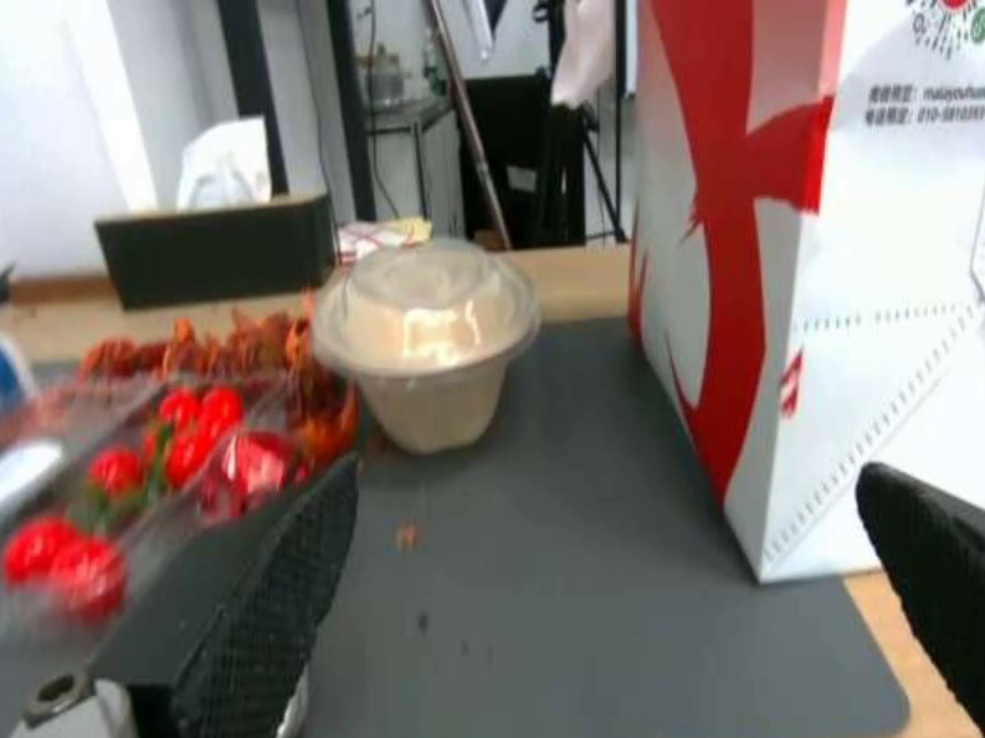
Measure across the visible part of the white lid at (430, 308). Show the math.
Actual span ≈ 14.1 cm
Edges: (313, 327), (532, 292)
Span in the image = √((532 − 313)² + (327 − 292)²) = 222 px
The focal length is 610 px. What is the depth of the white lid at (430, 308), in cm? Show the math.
Depth = focal length × actual span ÷ span in the image = 610 × 14.1 ÷ 222 = 38.7 cm
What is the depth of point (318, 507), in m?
0.104
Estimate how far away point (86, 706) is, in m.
0.067
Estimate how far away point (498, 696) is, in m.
0.246
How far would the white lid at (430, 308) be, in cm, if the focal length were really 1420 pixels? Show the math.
Depth = focal length × actual span ÷ span in the image = 1420 × 14.1 ÷ 222 = 90.2 cm
